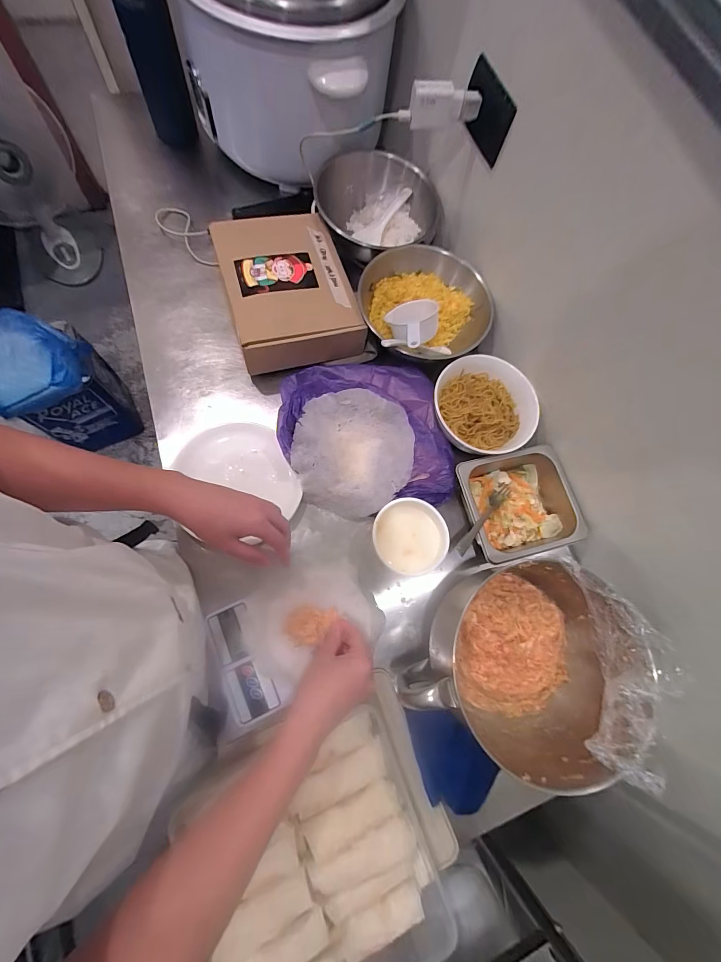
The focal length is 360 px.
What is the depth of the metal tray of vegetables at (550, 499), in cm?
58.3
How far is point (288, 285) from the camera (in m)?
0.583
